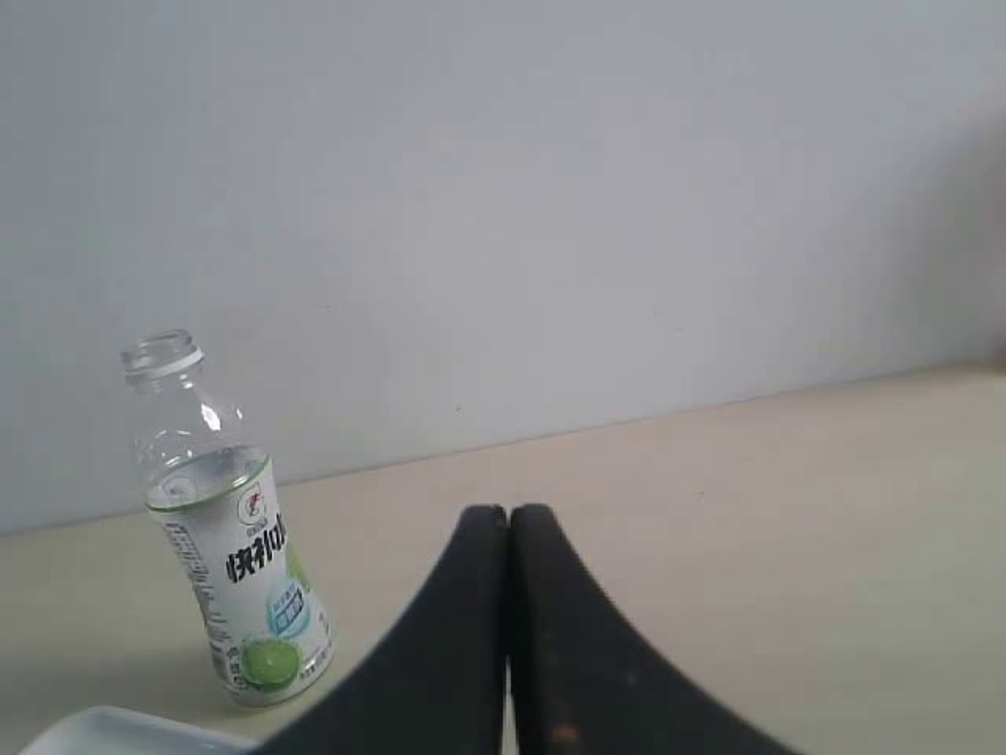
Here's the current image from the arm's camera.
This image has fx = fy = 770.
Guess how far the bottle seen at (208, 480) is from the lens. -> approximately 42.8 centimeters
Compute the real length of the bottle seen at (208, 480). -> approximately 22.7 centimeters
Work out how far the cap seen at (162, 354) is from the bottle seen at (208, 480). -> approximately 7.3 centimeters
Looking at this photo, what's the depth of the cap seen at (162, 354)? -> approximately 42.7 centimeters
